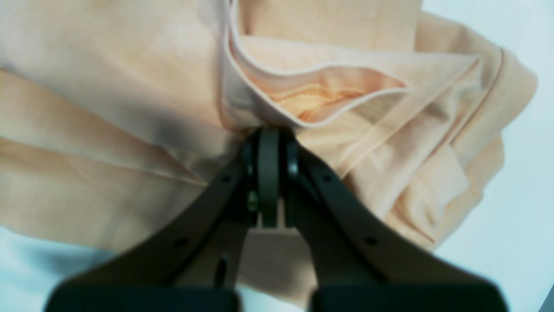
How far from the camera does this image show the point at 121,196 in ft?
0.410

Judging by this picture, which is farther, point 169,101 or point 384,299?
point 169,101

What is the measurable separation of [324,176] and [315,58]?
5.9 cm

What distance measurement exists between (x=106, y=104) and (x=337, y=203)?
4.04 inches

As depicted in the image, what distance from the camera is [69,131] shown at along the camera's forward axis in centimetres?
11.1

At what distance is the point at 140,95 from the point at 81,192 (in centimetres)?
6.6

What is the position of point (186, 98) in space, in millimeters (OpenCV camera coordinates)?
(-41, -26, 105)

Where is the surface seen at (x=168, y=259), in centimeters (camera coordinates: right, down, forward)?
(-2.4, 2.2, 5.1)

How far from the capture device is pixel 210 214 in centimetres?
6.5

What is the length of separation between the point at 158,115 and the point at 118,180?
4.9cm

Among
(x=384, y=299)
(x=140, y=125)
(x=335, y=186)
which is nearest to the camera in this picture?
(x=384, y=299)

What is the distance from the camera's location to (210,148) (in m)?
0.109

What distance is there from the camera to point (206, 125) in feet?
0.353

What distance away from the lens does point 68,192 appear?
0.120 metres

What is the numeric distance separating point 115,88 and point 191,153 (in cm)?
4.1

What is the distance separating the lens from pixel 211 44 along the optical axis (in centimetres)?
10.3

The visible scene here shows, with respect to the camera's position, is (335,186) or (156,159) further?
(156,159)

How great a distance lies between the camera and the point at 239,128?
11.1cm

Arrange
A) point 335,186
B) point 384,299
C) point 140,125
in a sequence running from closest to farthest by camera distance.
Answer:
point 384,299 → point 335,186 → point 140,125

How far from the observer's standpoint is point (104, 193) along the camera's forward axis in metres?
0.124

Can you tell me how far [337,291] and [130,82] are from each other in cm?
10.7

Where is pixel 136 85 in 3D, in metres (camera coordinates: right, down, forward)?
(-0.059, -0.030, 0.099)
